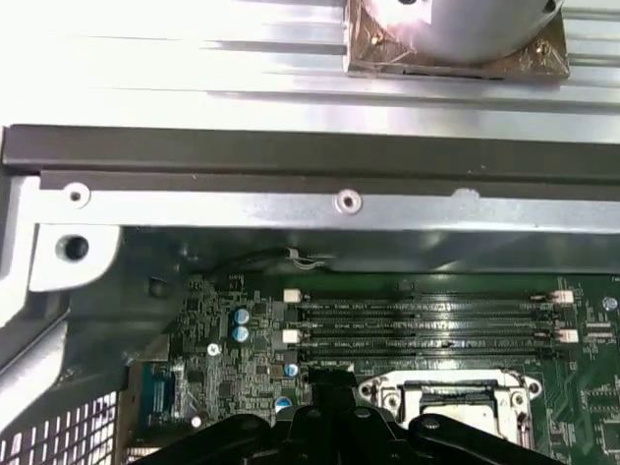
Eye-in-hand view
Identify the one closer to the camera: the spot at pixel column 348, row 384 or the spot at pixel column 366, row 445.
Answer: The spot at pixel column 366, row 445
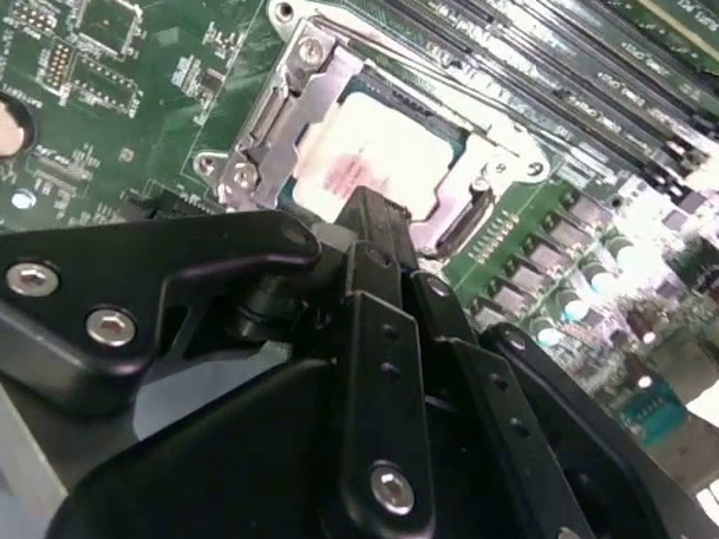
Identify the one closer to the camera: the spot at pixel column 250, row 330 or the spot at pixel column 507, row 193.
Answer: The spot at pixel column 250, row 330
